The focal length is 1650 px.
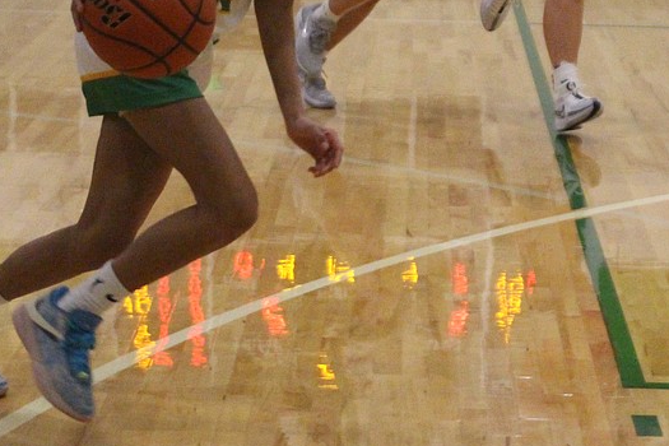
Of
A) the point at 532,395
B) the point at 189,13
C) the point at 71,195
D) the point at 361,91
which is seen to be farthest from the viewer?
the point at 361,91

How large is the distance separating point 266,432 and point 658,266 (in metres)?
1.46

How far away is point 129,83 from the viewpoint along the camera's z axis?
2.99m

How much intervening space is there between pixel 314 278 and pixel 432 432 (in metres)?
0.98

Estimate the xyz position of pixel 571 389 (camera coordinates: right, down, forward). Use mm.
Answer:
(504, 353, 3510)

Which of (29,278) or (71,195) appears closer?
(29,278)

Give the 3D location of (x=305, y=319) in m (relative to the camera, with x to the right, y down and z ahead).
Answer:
(-0.07, 0.23, 3.92)

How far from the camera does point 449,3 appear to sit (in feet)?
26.9

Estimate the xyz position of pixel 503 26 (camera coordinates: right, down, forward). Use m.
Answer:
(0.79, -0.92, 7.63)

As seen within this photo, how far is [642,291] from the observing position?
13.6 feet

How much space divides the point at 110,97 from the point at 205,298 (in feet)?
3.61

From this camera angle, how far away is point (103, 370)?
360cm

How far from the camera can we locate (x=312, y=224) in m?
4.65

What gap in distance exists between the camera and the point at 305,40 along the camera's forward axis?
599 centimetres

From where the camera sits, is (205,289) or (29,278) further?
(205,289)

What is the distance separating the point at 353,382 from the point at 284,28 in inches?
30.6

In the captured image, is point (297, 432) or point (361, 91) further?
point (361, 91)

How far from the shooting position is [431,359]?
368 centimetres

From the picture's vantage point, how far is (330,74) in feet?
21.6

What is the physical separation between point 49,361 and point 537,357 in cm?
110

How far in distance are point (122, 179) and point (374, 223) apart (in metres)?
1.63

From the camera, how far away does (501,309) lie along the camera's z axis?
158 inches

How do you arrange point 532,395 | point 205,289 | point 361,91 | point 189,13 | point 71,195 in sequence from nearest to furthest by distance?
point 189,13, point 532,395, point 205,289, point 71,195, point 361,91
